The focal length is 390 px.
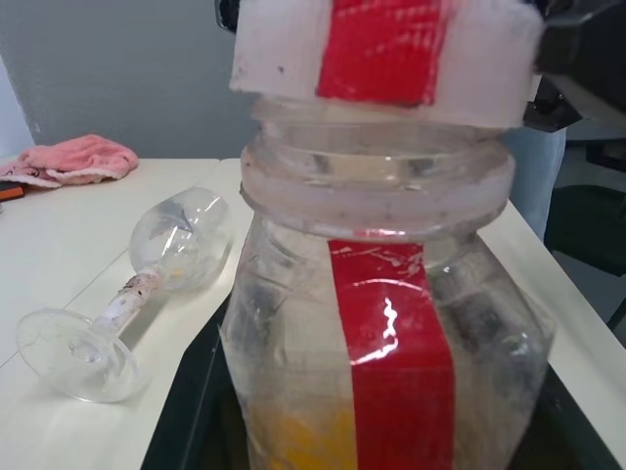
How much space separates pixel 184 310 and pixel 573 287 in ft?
1.04

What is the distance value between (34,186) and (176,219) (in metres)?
0.42

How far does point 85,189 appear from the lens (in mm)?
576

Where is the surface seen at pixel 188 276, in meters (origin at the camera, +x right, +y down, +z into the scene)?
(-0.104, 0.032, 0.319)

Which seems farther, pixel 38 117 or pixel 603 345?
pixel 38 117

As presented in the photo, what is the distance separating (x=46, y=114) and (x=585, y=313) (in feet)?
3.16

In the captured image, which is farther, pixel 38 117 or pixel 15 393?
pixel 38 117

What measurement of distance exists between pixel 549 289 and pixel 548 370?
0.29 m

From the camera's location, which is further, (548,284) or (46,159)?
(46,159)

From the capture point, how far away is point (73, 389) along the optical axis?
234 mm

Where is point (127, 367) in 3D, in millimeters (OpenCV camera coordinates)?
(-115, 80, 237)

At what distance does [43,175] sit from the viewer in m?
0.59

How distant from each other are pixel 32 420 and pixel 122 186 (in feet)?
1.39

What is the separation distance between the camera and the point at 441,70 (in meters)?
0.06

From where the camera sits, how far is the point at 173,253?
0.989ft

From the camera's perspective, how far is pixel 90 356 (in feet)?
0.75

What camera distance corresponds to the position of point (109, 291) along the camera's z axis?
33.4cm

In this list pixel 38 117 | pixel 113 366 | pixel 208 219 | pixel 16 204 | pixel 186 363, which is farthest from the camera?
pixel 38 117

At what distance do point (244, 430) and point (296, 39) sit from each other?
0.07 m

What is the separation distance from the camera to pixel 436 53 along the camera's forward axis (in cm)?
6.1

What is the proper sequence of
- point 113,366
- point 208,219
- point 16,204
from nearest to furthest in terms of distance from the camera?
1. point 113,366
2. point 208,219
3. point 16,204

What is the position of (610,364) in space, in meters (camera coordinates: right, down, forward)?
(0.188, 0.081, 0.247)

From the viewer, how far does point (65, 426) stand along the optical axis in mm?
216
